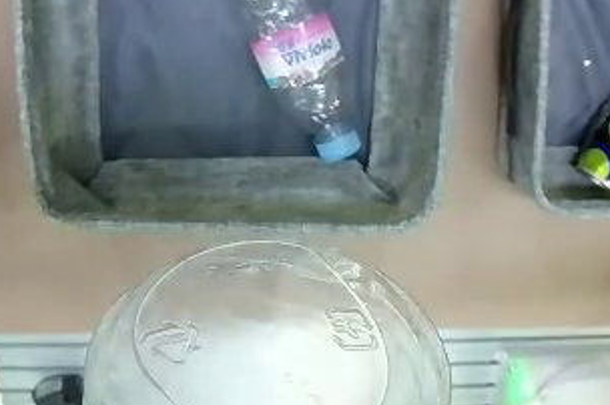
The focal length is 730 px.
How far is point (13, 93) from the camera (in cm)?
53.5
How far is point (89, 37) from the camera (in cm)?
51.0
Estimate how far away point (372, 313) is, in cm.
11.0
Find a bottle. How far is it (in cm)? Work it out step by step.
Pixel: (295, 47)
Edge pixels: (257, 63), (335, 37)
Size in pixels = √((335 − 257)² + (63 − 37)²) = 82 px
Physical size ≈ 5.7 cm
Distance from the camera = focal length × physical size ÷ size in pixels = 730 × 5.7 ÷ 82 = 50.7 cm
